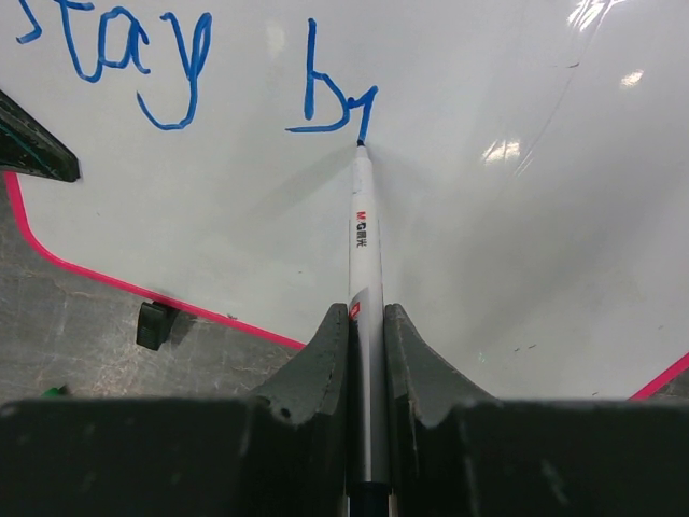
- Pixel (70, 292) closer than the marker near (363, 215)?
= No
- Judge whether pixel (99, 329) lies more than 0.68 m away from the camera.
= No
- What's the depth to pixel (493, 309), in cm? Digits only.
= 22
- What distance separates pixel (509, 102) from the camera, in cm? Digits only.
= 16
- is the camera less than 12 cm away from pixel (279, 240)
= No
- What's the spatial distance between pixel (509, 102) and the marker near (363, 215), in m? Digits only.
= 0.07
